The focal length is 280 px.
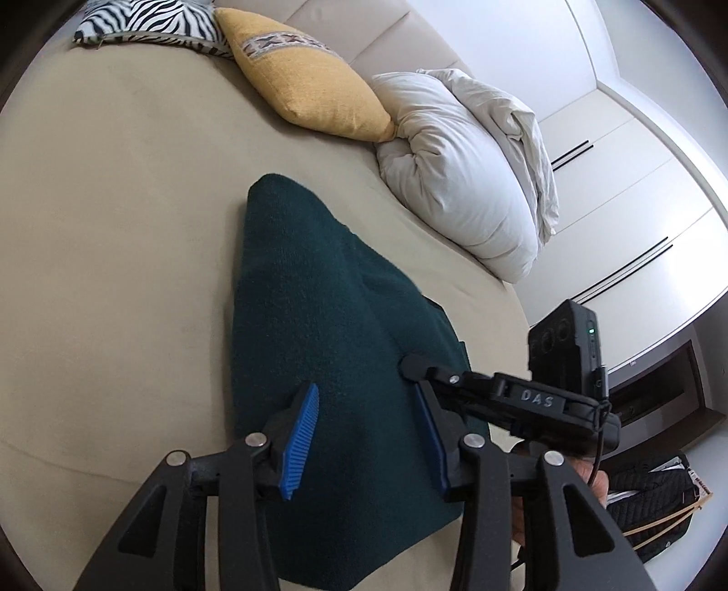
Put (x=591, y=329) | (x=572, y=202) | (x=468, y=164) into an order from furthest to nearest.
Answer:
(x=572, y=202) → (x=468, y=164) → (x=591, y=329)

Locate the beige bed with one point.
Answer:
(114, 227)

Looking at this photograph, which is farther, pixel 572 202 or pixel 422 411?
pixel 572 202

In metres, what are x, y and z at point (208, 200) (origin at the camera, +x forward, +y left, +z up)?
(0.168, 0.112, 0.083)

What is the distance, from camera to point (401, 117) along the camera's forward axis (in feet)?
1.61

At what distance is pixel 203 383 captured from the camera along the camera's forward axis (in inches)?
4.56

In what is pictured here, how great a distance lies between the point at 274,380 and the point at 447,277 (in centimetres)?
39.0

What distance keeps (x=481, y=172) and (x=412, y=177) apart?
0.13m

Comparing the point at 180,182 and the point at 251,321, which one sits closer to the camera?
the point at 251,321

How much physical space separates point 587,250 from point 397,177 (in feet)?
5.15

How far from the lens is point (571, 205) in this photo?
4.569 feet

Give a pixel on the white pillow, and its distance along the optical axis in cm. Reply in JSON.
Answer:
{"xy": [463, 182], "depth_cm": 42.5}

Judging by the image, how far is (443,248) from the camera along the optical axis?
1.681 ft

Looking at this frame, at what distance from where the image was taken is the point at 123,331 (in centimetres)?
9.4

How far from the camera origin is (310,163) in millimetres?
311

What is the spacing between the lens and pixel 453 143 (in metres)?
0.40

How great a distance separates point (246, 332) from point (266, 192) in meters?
0.10

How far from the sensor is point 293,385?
11.1cm

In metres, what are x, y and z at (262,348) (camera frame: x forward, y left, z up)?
(0.115, 0.043, -0.014)
